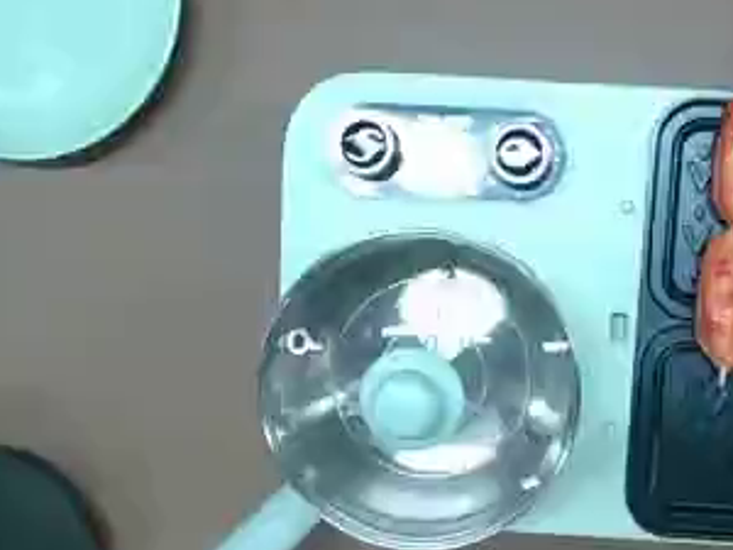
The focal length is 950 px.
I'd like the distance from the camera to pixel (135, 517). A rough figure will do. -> 64 cm from the camera.
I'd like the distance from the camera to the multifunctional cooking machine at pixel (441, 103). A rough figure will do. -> 54 cm from the camera.
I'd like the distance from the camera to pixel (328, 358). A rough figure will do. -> 45 cm from the camera.
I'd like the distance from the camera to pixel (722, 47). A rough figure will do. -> 56 cm from the camera.
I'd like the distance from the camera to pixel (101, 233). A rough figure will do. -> 64 cm from the camera.
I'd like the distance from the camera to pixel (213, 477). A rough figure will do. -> 63 cm from the camera.
